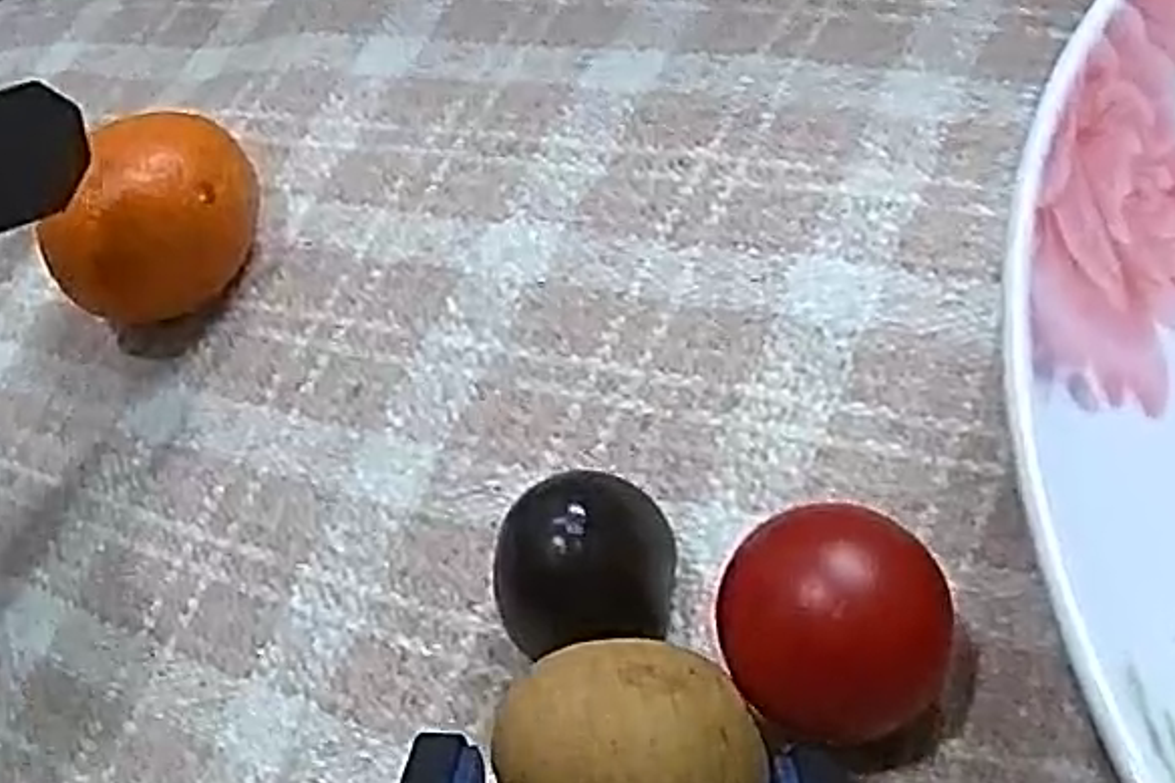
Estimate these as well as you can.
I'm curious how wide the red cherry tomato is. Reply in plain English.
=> 2.3 cm or so.
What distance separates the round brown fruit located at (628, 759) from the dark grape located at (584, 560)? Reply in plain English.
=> Estimated: 2.6 cm.
